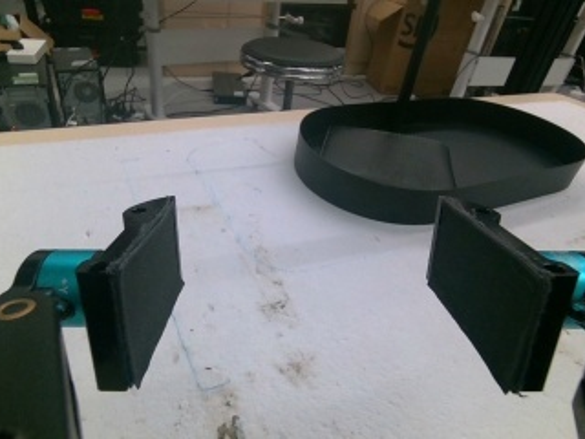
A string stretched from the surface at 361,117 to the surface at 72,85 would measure 135.7 centimeters.
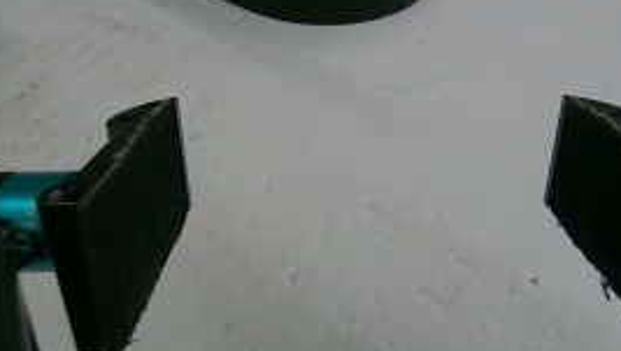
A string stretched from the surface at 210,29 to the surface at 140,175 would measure 19.6 centimeters.
